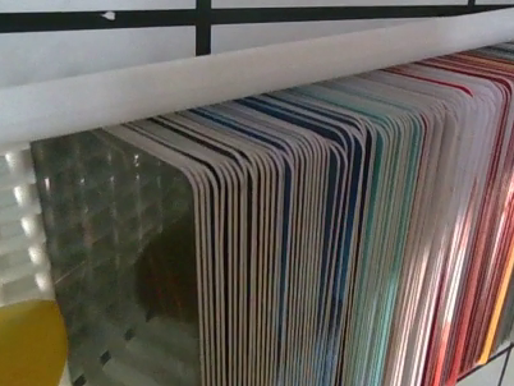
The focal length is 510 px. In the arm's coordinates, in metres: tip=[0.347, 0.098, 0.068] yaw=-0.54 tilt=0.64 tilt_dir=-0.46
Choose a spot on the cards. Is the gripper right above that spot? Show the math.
Cards: pixel (394, 233)
Spot straight below the gripper: (302, 322)
Gap right in the image ~ 0.020 m
Gap up in the image ~ 0.013 m
Image right, in the arm's axes = (cos(yaw), sin(yaw)) = (cos(-0.54), sin(-0.54)) = (0.858, -0.514)
Image up, in the arm's axes = (-sin(yaw), cos(yaw)) = (0.514, 0.858)
Move = gap right * image right + gap up * image up = 0.020 * (0.858, -0.514) + 0.013 * (0.514, 0.858) = (0.024, 0.001) m
Goal = tip + move = (0.347, 0.098) + (0.024, 0.001) = (0.371, 0.099) m
Distance to move = sqrt(0.024**2 + 0.001**2) = 0.024 m
Lined up (within 0.02 m)? 0.024 >= 0.02, so no
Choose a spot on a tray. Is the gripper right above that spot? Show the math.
Tray: pixel (266, 73)
Spot straight below the gripper: (302, 322)
Gap right in the image ~ 0.004 m
Gap up in the image ~ 0.044 m
Image right, in the arm's axes = (cos(yaw), sin(yaw)) = (cos(-0.54), sin(-0.54)) = (0.858, -0.514)
Image up, in the arm's axes = (-sin(yaw), cos(yaw)) = (0.514, 0.858)
Move = gap right * image right + gap up * image up = 0.004 * (0.858, -0.514) + 0.044 * (0.514, 0.858) = (0.026, 0.036) m
Goal = tip + move = (0.347, 0.098) + (0.026, 0.036) = (0.373, 0.134) m
Distance to move = sqrt(0.026**2 + 0.036**2) = 0.044 m
Lined up (within 0.02 m)? 0.044 >= 0.02, so no
